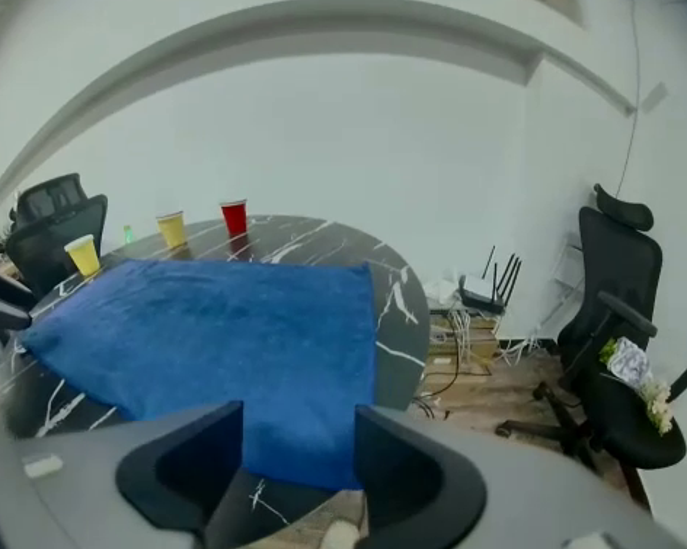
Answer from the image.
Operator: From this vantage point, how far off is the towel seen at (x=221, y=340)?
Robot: The towel seen at (x=221, y=340) sits about 0.201 m away.
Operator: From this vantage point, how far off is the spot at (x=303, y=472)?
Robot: The spot at (x=303, y=472) sits about 0.108 m away.
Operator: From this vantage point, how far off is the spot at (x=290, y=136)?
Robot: The spot at (x=290, y=136) sits about 0.825 m away.
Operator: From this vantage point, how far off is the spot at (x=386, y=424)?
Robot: The spot at (x=386, y=424) sits about 0.069 m away.
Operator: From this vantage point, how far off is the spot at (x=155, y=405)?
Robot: The spot at (x=155, y=405) sits about 0.123 m away.
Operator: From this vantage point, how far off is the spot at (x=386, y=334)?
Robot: The spot at (x=386, y=334) sits about 0.235 m away.
